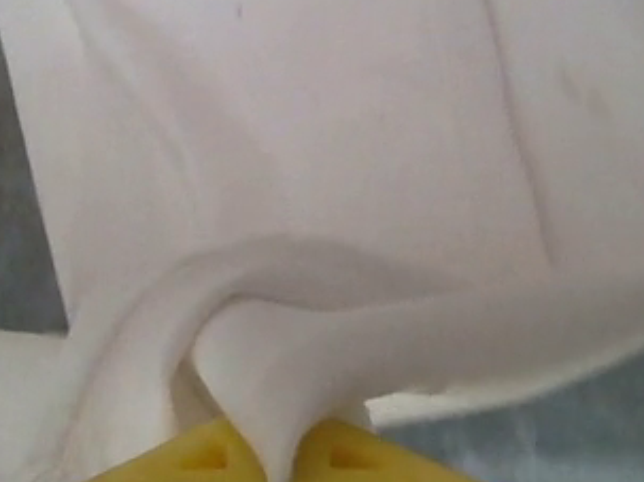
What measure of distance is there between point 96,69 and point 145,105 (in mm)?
25

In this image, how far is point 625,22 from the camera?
0.173 metres

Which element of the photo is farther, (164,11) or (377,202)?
(164,11)

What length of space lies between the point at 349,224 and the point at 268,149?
0.032 meters

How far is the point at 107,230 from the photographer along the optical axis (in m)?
0.272

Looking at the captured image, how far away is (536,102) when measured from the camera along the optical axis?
0.186 m

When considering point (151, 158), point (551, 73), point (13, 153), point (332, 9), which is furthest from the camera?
point (13, 153)

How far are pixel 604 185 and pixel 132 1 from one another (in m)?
0.149

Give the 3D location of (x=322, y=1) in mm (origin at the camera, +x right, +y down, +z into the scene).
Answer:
(0, -62, 210)

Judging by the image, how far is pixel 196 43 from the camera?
0.237 metres

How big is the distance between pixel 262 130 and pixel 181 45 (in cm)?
3.8

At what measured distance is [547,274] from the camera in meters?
0.194

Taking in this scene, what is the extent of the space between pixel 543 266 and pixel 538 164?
0.077 feet

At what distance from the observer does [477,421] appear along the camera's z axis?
21.6 centimetres

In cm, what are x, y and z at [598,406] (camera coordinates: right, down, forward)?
(6.3, 3.7, 19.8)

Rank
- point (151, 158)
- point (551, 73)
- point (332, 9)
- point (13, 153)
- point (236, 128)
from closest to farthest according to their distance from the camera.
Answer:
point (551, 73), point (332, 9), point (236, 128), point (151, 158), point (13, 153)

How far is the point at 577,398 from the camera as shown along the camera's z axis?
0.655 feet

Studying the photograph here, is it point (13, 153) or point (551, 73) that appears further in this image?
point (13, 153)

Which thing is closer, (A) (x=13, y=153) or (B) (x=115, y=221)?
(B) (x=115, y=221)

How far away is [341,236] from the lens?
220mm

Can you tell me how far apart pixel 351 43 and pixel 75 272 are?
0.452 ft

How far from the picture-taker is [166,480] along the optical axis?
77 mm

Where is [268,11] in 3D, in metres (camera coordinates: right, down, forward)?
(-0.014, -0.062, 0.220)
